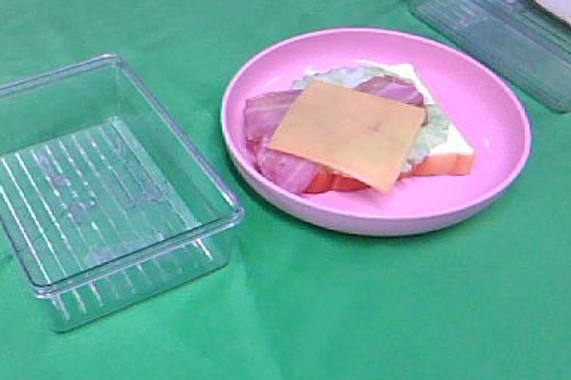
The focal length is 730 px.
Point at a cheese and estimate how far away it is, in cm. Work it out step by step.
Location: (358, 133)
Edge pixels: (291, 106), (408, 151)
Apparent size = sqrt((408 - 291)**2 + (151 - 106)**2) = 125 px
True size ~ 8.6 cm
Distance from the camera = focal length * true size / apparent size = 730 * 8.6 / 125 = 50.2 cm
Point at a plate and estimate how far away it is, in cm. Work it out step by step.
Location: (477, 100)
Edge pixels: (222, 131), (530, 131)
Apparent size = 530 - 222 = 308 px
True size ~ 20.9 cm
Distance from the camera = focal length * true size / apparent size = 730 * 20.9 / 308 = 49.5 cm
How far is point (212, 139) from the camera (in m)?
0.552
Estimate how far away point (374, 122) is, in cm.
50.9
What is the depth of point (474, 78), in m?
0.549
